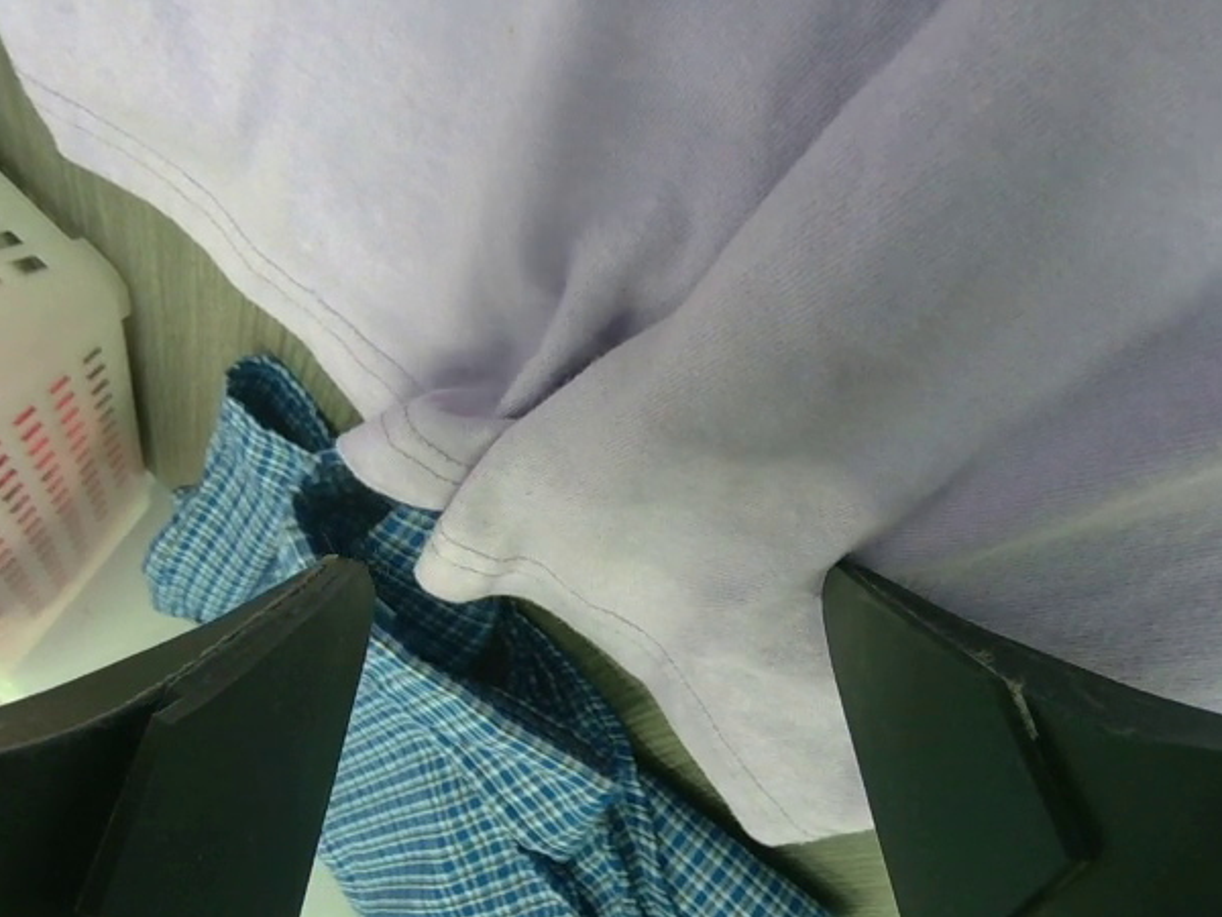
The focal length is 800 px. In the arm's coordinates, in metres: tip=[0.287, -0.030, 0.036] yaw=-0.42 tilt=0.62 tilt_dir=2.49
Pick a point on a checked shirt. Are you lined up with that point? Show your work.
Checked shirt: at (493, 799)
Going straight down, the gripper lands at: (621, 548)
Gap right in the picture: about -0.029 m
Gap up in the picture: about -0.103 m
Picture right, in the arm's axes = (cos(yaw), sin(yaw)) = (cos(-0.42), sin(-0.42)) = (0.913, -0.408)
Picture up, in the arm's axes = (-sin(yaw), cos(yaw)) = (0.408, 0.913)
Move = gap right * picture right + gap up * picture up = -0.029 * (0.913, -0.408) + (-0.103) * (0.408, 0.913) = (-0.069, -0.082) m
Target = tip + move = (0.287, -0.030) + (-0.069, -0.082) = (0.218, -0.112) m
Distance to move = sqrt((-0.069)^2 + (-0.082)^2) = 0.107 m
Lined up (within 0.02 m)? 0.107 >= 0.02, so no
